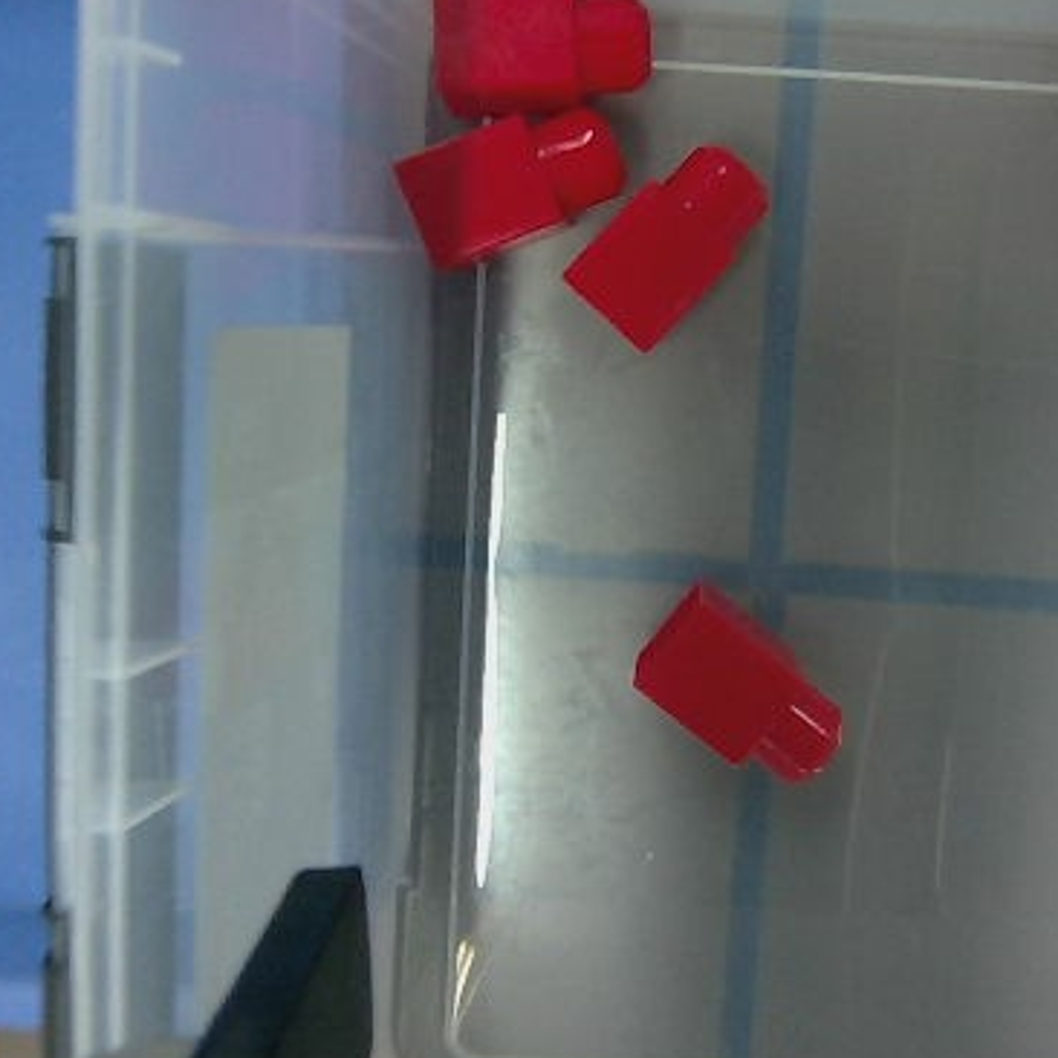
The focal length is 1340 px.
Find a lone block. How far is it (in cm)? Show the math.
Position in the image: (738, 680)
Edge pixels: (660, 625), (828, 761)
Size in pixels = sqrt((828 - 660)**2 + (761 - 625)**2) = 216 px
Actual size ~ 6.0 cm
Distance from the camera = focal length * actual size / size in pixels = 1340 * 6.0 / 216 = 37.2 cm
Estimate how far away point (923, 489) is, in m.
0.397
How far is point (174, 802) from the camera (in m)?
0.255
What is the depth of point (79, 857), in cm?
23.9
